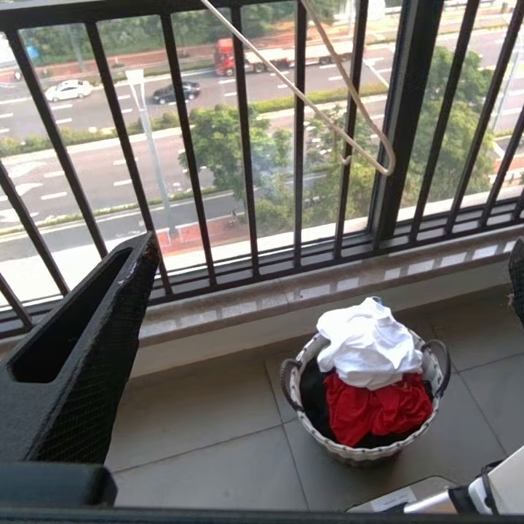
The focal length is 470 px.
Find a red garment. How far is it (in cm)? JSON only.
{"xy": [381, 412], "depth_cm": 114.1}
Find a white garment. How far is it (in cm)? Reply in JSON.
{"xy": [371, 354], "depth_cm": 115.2}
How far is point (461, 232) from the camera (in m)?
1.59
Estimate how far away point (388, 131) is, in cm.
123.3
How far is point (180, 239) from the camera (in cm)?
133.4
